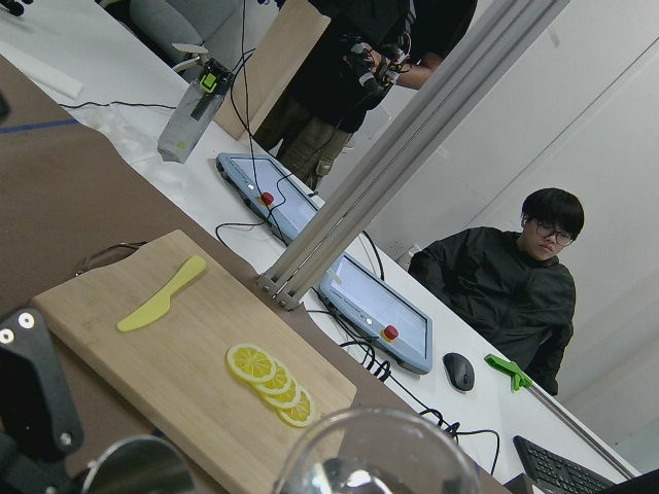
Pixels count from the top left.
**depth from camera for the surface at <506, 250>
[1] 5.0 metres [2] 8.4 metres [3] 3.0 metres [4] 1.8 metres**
4

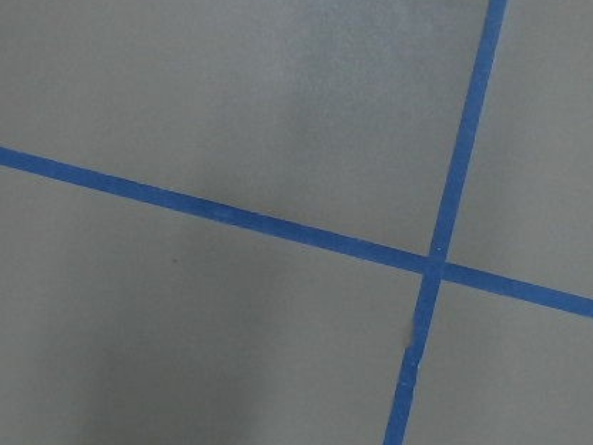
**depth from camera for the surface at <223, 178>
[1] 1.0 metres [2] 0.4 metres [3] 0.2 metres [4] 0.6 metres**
2

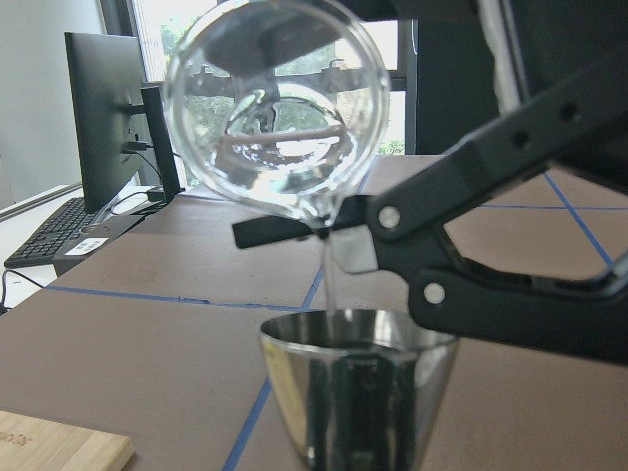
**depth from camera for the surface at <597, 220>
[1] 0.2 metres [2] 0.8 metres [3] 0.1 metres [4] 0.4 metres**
2

